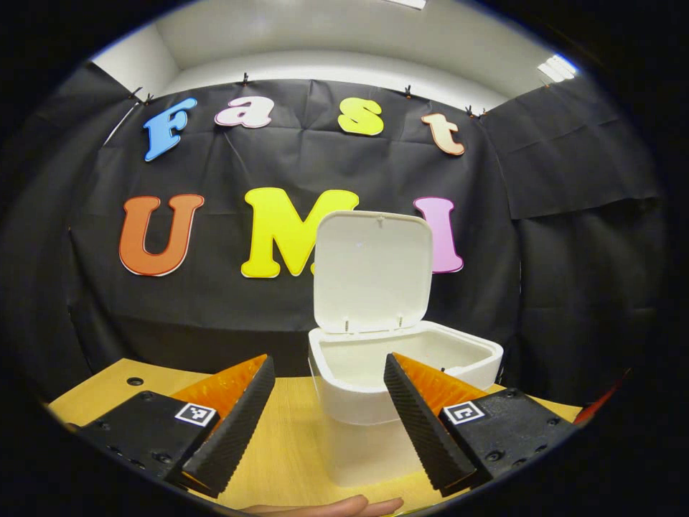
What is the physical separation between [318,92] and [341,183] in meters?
0.503

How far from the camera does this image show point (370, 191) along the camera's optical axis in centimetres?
71.0

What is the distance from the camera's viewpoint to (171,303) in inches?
18.90

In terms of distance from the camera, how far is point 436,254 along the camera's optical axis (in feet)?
2.325

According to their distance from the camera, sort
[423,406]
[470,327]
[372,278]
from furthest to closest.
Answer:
[470,327] → [372,278] → [423,406]

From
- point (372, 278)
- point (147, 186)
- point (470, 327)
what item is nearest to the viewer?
point (372, 278)

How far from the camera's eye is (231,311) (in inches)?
21.32

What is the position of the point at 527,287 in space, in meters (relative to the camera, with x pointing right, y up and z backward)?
(0.698, -0.116, -0.662)

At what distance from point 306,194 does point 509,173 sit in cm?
84.9

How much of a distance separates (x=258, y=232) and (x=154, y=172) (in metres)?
0.439

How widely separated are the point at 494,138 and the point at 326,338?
1.180 metres

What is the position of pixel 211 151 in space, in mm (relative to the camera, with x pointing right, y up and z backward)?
(-423, 400, -574)

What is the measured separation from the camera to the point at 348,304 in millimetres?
314

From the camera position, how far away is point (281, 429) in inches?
12.04

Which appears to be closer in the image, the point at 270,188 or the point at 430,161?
the point at 270,188

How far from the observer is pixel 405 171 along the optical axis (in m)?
0.758

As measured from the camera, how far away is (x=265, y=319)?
569 millimetres

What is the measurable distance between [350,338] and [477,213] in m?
0.754

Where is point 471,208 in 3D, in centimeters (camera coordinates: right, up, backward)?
(49.1, 22.0, -76.8)

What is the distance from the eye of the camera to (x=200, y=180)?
1.827 ft

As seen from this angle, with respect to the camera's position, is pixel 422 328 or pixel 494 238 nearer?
pixel 422 328

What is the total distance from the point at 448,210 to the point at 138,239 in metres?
1.007

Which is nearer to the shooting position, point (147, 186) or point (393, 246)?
point (393, 246)
